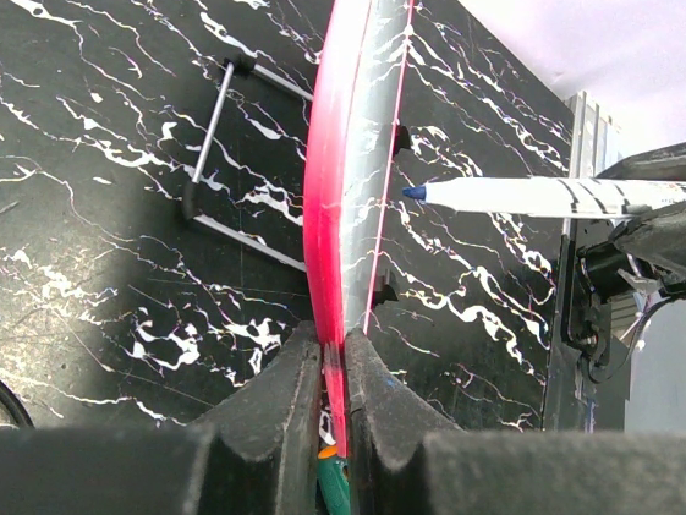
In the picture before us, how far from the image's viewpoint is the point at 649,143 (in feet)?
2.52

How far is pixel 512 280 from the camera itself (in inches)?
20.48

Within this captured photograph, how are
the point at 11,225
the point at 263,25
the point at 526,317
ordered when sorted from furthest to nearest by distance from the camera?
the point at 526,317
the point at 263,25
the point at 11,225

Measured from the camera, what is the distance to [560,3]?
644 millimetres

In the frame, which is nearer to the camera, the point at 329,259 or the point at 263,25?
the point at 329,259

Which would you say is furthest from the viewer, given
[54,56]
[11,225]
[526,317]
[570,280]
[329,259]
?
[570,280]

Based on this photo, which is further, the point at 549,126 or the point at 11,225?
the point at 549,126

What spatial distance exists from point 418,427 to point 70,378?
0.26 metres

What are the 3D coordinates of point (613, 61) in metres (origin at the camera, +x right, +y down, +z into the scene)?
(0.350, -0.253, 0.687)

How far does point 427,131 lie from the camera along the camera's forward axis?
1.710 ft

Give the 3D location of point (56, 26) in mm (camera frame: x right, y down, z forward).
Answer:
(-185, -150, 342)

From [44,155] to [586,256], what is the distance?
1.720ft

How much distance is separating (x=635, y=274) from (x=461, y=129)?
0.23 metres

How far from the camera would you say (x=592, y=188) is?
5.22 inches

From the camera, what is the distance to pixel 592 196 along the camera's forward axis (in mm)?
132

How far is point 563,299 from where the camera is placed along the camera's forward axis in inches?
22.06

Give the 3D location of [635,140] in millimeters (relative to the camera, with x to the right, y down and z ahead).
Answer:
(426, -171, 771)

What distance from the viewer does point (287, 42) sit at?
45.5 centimetres

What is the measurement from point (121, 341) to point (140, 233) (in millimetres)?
69

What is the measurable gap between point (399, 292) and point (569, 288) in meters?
0.24

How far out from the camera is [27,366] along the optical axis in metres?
0.27

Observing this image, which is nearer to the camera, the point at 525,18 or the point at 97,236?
the point at 97,236

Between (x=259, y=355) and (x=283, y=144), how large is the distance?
0.17 meters
